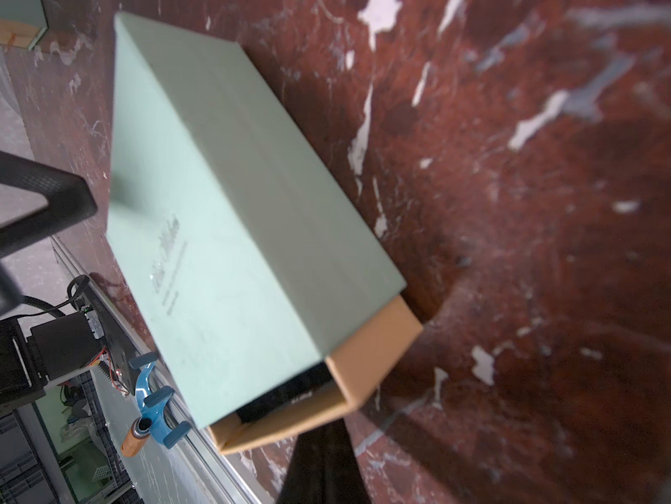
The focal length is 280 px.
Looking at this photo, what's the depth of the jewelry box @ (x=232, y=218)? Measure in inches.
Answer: Depth: 2 in.
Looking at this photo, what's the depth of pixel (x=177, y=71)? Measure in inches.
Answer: Depth: 3 in.
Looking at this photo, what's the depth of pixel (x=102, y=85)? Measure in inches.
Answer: Depth: 7 in.
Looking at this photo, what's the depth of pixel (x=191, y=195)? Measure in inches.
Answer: Depth: 3 in.
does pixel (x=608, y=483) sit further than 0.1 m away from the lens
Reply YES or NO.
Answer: NO
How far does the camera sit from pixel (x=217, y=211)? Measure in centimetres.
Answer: Roughly 6 cm from the viewpoint.
